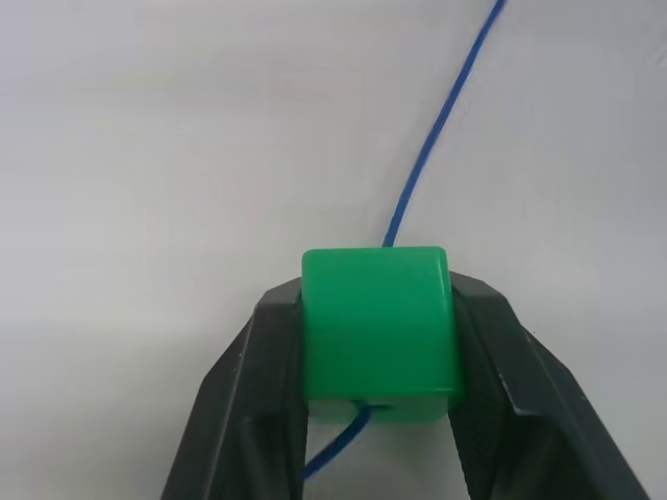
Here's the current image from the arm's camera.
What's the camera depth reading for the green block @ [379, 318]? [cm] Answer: 7.4 cm
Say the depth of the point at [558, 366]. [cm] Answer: 6.2 cm
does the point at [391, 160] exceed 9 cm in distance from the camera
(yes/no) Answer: yes
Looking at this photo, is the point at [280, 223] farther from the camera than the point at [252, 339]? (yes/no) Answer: yes
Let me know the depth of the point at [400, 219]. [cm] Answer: 11.3 cm
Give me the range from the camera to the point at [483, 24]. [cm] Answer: 13.4 cm
